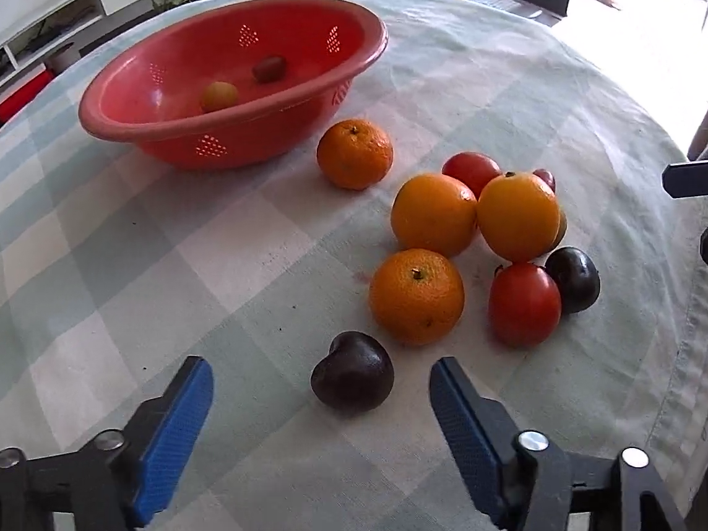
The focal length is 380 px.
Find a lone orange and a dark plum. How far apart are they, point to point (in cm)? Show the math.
Lone orange: pixel (355, 153), depth ≈ 18.3 cm
Dark plum: pixel (574, 280), depth ≈ 13.9 cm
Difference across the image ≈ 11.2 cm
Depth difference = 18.3 − 13.9 = 4.4 cm
Straight-line distance = √(difference across the image² + depth difference²) = √(11.2² + 4.4²) = 12.0 cm
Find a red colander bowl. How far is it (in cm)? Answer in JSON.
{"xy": [270, 141], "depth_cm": 18.4}
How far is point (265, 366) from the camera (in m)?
0.155
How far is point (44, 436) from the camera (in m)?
0.140
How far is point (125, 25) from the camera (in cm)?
180.7
